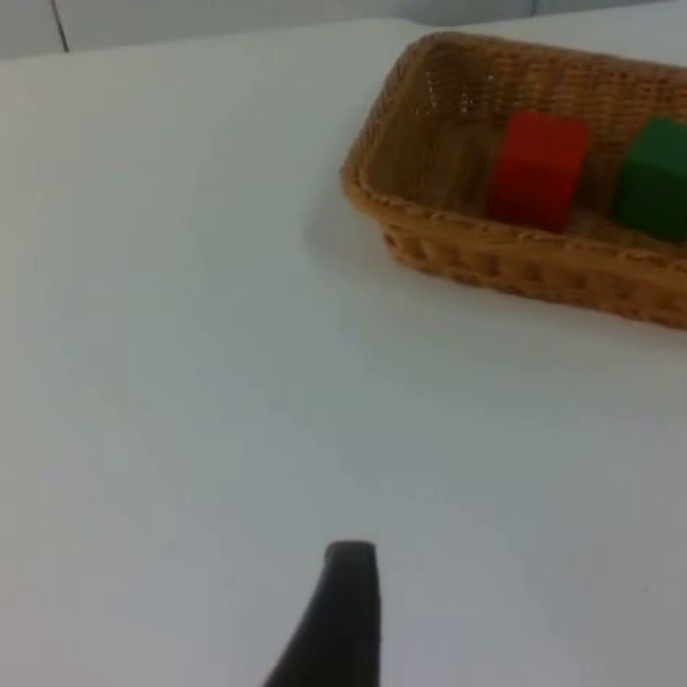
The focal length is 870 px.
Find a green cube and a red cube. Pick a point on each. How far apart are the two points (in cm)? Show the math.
Green cube: pixel (673, 161), depth ≈ 51.2 cm
Red cube: pixel (543, 150), depth ≈ 52.0 cm
Gap in the image plane ≈ 7.3 cm
Depth gap = 52.0 − 51.2 = 0.8 cm
Straight-line distance = √(gap in the image plane² + depth gap²) = √(7.3² + 0.8²) = 7.3 cm
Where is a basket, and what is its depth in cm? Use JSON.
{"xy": [415, 172], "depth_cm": 57.9}
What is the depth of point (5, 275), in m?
0.557
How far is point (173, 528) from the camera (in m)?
0.437
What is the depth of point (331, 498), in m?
0.445
